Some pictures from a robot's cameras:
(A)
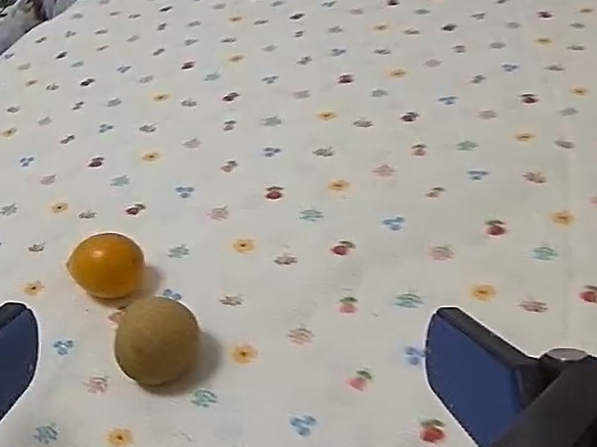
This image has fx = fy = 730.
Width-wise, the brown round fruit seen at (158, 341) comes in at 0.03 metres.
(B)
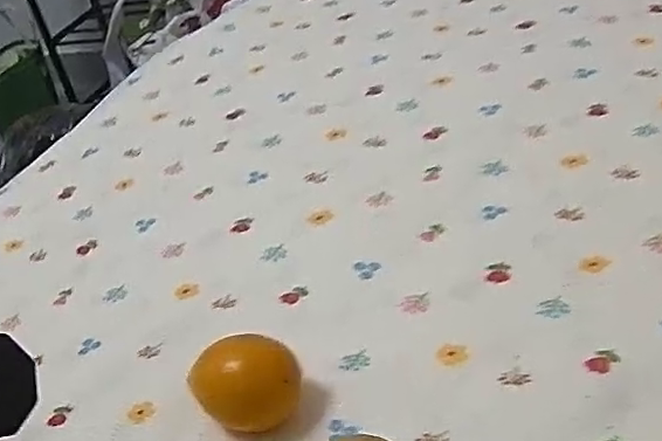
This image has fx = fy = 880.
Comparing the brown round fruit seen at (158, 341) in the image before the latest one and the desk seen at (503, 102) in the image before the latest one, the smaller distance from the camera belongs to the brown round fruit.
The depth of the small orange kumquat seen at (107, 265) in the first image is 0.25 metres.
